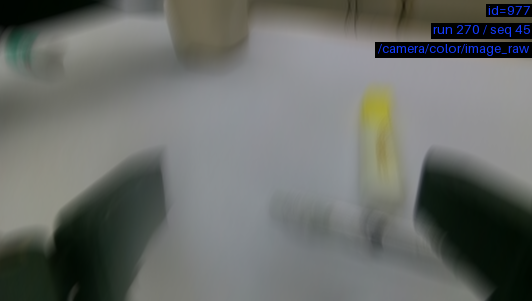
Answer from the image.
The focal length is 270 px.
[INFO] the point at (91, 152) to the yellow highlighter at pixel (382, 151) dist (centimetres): 22.0
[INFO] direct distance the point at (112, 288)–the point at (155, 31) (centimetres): 46.9
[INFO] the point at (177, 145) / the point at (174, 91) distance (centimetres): 9.3
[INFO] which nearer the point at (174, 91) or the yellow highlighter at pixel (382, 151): yellow highlighter at pixel (382, 151)
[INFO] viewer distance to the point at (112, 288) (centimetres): 6.1
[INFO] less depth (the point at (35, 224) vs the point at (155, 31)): point at (35, 224)
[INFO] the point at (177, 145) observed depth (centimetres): 21.9
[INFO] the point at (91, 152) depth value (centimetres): 21.8
